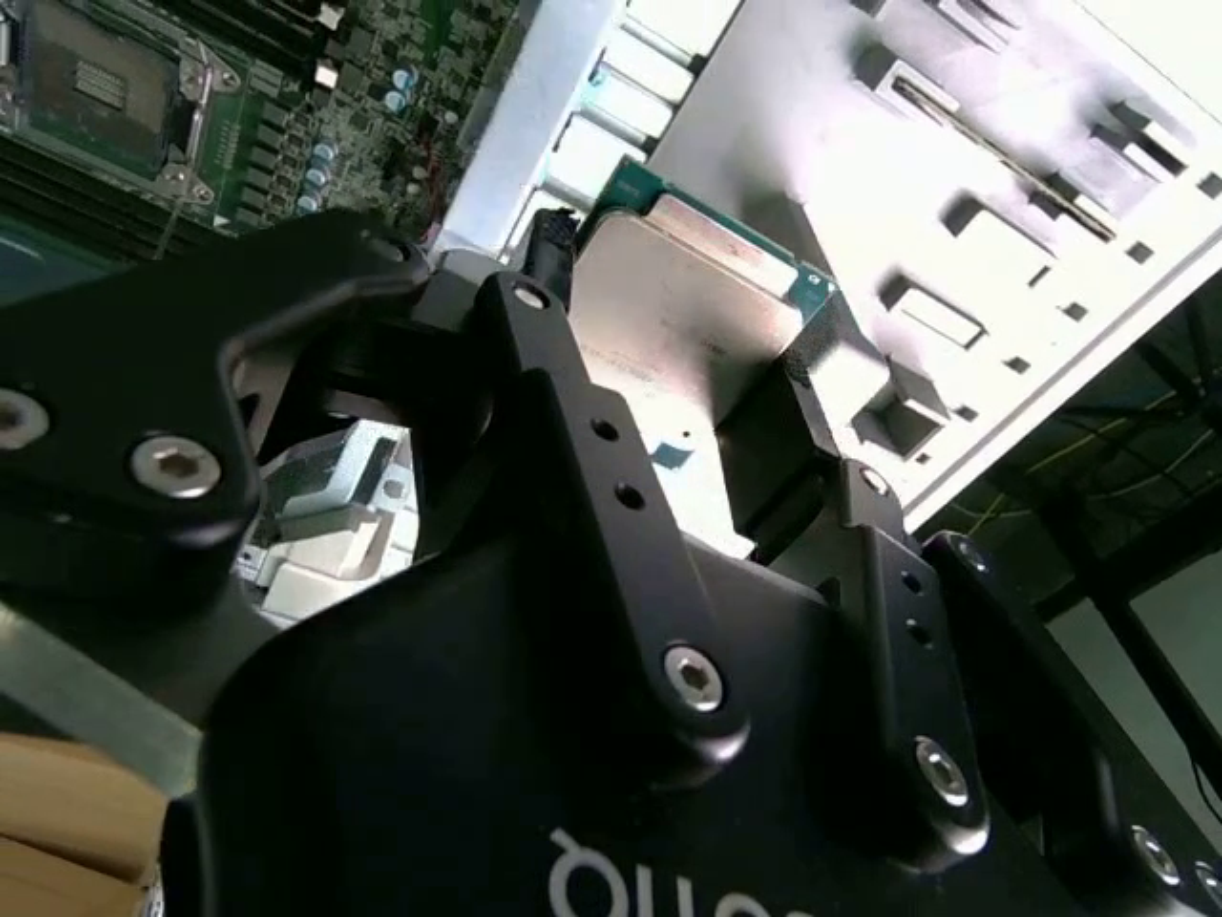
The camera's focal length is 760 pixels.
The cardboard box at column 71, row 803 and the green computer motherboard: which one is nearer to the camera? That's the green computer motherboard.
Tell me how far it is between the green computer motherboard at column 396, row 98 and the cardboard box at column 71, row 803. Close to 1169mm.
